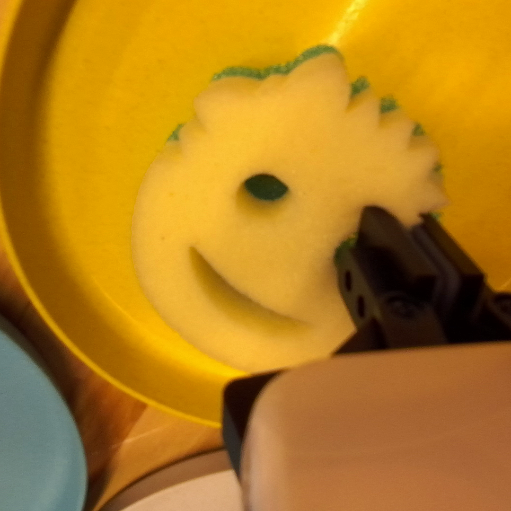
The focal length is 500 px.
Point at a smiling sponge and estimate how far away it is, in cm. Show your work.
Pixel: (296, 149)
Opposite edges: (183, 338), (368, 85)
Span in pixels = sqrt((368 - 183)**2 + (338 - 85)**2) = 313 px
Real span ~ 9.5 cm
Depth = focal length * real span / span in pixels = 500 * 9.5 / 313 = 15.2 cm
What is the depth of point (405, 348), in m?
0.099
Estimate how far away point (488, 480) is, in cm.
6.0
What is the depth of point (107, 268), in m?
0.210
